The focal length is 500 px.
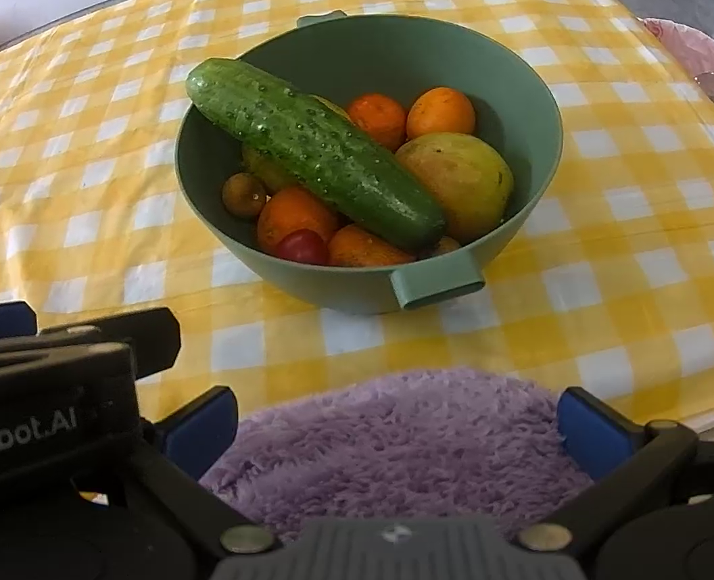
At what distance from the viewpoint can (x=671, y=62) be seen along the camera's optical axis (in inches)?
14.58

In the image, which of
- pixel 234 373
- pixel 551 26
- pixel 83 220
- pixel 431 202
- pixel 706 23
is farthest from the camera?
pixel 706 23

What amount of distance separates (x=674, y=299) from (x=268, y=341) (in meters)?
0.232

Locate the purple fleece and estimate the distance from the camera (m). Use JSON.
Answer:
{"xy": [399, 453], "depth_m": 0.142}

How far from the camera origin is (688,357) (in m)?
0.236

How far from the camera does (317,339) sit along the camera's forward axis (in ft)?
0.875

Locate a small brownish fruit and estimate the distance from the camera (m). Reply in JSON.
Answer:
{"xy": [243, 193], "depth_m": 0.269}

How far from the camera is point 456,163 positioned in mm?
244

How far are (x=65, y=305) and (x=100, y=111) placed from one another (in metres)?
0.209

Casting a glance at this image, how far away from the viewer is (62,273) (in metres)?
0.310

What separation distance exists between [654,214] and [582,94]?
0.406ft

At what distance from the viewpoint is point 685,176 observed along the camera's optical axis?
0.982ft

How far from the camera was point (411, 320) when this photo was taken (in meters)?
0.267

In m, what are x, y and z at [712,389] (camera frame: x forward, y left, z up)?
(0.229, -0.197, -0.058)

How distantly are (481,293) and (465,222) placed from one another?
4.5 cm

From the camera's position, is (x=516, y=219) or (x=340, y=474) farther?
(x=516, y=219)

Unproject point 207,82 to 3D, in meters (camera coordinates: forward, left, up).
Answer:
(0.235, 0.077, 0.104)

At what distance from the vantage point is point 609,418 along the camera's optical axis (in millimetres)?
106

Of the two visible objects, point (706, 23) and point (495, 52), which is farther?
point (706, 23)
